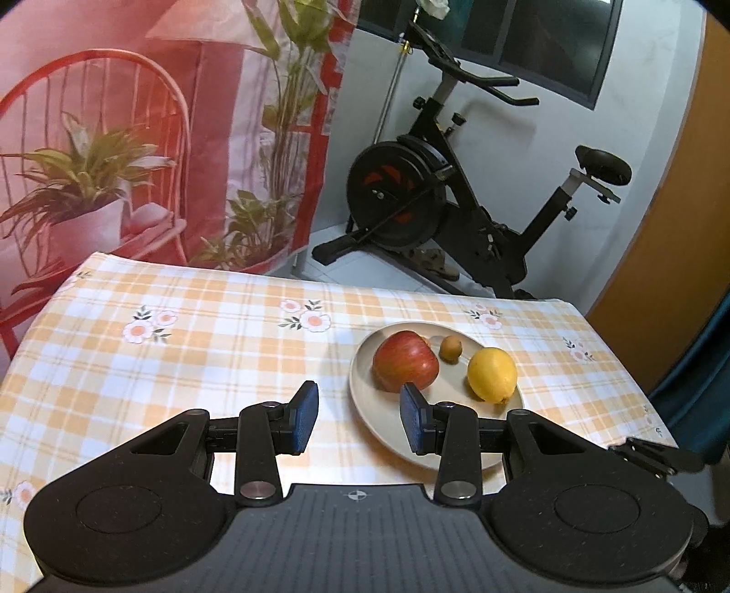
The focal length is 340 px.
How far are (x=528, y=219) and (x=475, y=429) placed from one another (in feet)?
4.799

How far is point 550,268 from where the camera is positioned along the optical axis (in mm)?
1330

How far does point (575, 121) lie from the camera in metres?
1.002

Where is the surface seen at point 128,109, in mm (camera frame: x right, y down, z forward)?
(-348, -303, 365)

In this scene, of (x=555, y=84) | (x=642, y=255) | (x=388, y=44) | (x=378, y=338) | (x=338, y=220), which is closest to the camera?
(x=378, y=338)

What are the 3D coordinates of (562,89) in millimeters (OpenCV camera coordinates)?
(892, -956, 1051)

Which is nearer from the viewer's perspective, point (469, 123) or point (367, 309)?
point (367, 309)

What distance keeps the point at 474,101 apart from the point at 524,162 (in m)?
0.351

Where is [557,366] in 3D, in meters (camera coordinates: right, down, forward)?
(0.301, 0.087, 0.445)

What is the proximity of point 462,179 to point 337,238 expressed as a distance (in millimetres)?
630

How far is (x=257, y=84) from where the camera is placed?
575mm

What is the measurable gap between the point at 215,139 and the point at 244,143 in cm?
9.0

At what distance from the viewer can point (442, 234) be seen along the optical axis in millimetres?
1337

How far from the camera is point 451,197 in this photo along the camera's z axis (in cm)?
128.2

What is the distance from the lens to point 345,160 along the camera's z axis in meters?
1.479

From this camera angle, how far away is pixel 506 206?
4.393ft

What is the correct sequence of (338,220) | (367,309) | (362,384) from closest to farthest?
(362,384)
(367,309)
(338,220)

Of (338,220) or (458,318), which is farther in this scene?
(338,220)

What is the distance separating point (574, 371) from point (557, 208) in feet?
2.539

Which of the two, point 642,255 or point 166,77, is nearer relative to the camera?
point 166,77

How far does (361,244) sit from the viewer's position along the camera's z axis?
1.564 m

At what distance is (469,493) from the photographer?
5.8cm

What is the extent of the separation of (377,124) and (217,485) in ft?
5.385
